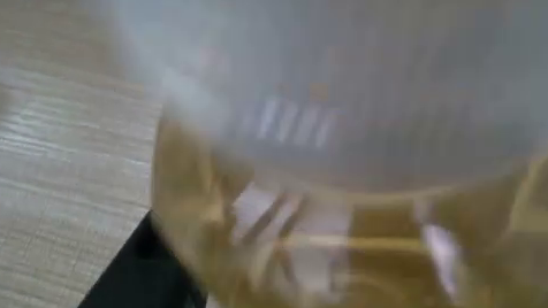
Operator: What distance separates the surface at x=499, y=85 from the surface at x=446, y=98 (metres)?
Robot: 0.030 m.
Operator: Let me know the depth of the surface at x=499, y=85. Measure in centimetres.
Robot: 19.5 cm.
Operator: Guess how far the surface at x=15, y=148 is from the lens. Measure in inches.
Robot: 9.3 in.
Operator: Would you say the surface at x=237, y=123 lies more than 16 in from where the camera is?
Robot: No.
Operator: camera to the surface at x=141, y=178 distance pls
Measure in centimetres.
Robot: 21.3 cm.
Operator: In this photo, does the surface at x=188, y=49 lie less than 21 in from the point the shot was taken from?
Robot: Yes.
